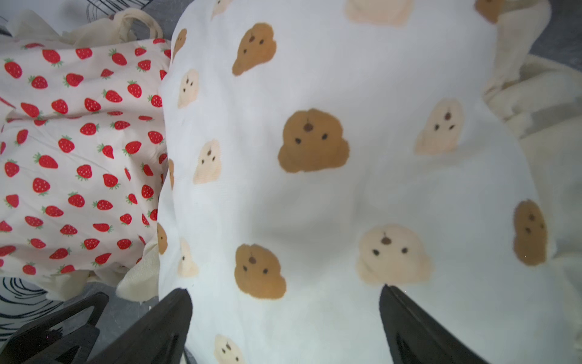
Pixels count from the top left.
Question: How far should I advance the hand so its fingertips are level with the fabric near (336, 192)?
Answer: Around 5.0 cm forward.

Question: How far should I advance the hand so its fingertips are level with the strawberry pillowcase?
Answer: Around 17.9 cm forward.

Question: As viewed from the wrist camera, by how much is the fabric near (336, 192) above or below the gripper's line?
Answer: Move 2.4 cm up.

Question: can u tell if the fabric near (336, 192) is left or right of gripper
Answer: Hmm, right.

